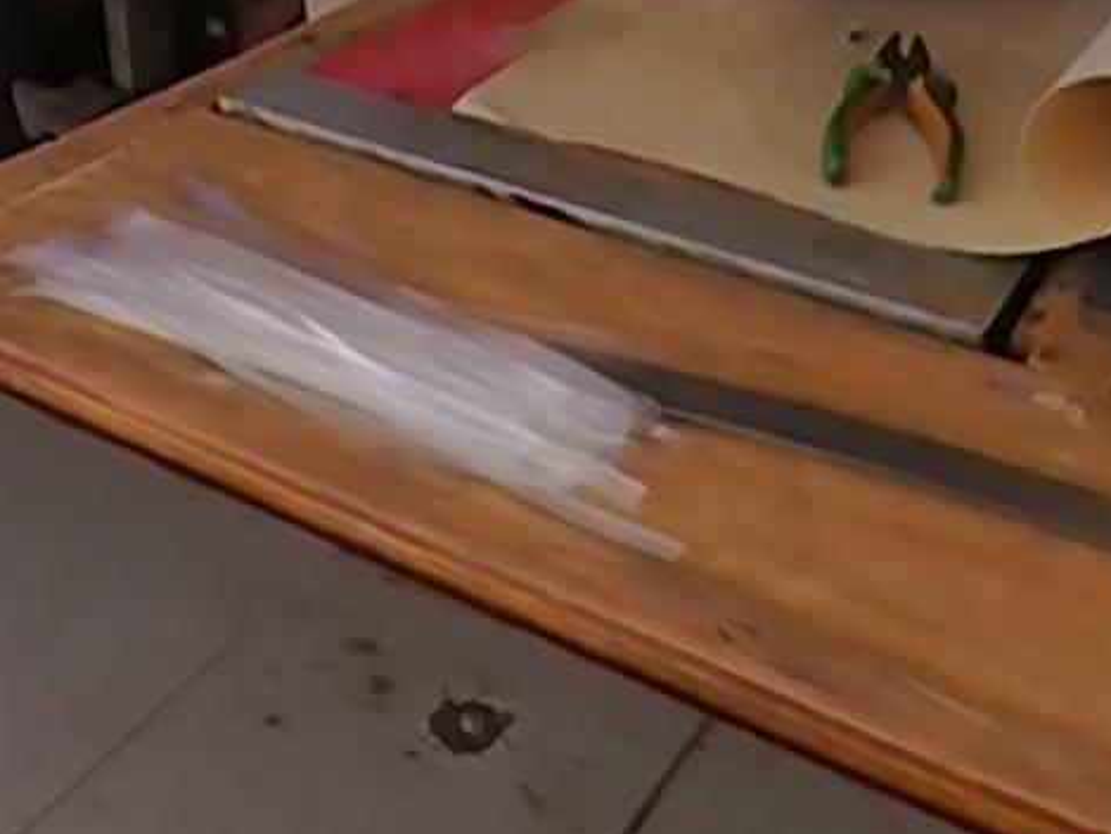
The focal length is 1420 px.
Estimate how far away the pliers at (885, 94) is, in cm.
71.8
